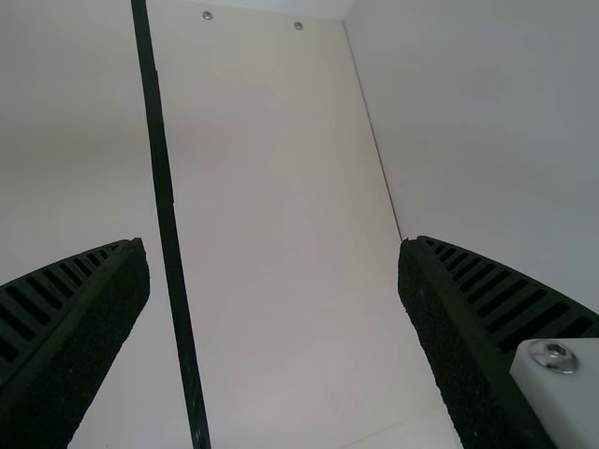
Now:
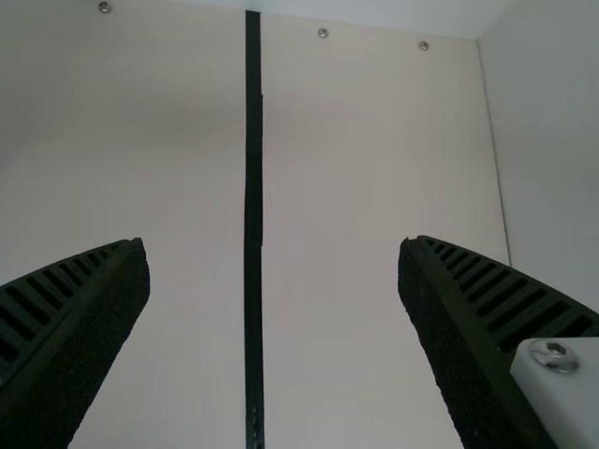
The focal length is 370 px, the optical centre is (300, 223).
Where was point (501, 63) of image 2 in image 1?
[361, 38]
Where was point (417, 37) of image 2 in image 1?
[292, 18]
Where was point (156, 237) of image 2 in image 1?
[66, 203]
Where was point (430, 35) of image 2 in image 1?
[302, 16]
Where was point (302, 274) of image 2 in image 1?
[213, 224]
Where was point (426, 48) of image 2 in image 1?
[300, 28]
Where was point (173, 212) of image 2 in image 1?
[81, 180]
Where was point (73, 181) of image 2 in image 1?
out of view
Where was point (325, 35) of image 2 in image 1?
[209, 17]
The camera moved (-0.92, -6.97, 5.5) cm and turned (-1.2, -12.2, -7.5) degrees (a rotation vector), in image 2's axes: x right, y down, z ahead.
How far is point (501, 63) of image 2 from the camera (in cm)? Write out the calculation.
In image 1: (361, 38)
Lens distortion: small
With the camera's turn undone = (361, 38) rotated by (1.2, 12.2, 7.5) degrees = (474, 31)
Shift in y = 31 - 63 = -32 px
Pixels from centre = 31 - 223 = -192 px
Depth = (focal length × move down - pixels from centre × move ahead) / shift = (370 × (-6.97) - (-192) × 5.5) / (-32) = (-2578.9 - (-1056)) / (-32) = -1522.9 / (-32) = 47.6 cm
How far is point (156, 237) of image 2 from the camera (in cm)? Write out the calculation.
In image 1: (66, 203)
Lens distortion: small
With the camera's turn undone = (66, 203) rotated by (1.2, 12.2, 7.5) degrees = (168, 175)
Shift in y = 175 - 237 = -62 px
Pixels from centre = 175 - 223 = -48 px
Depth = (focal length × move down - pixels from centre × move ahead) / shift = (370 × (-6.97) - (-48) × 5.5) / (-62) = (-2578.9 - (-264)) / (-62) = -2314.9 / (-62) = 37.3 cm
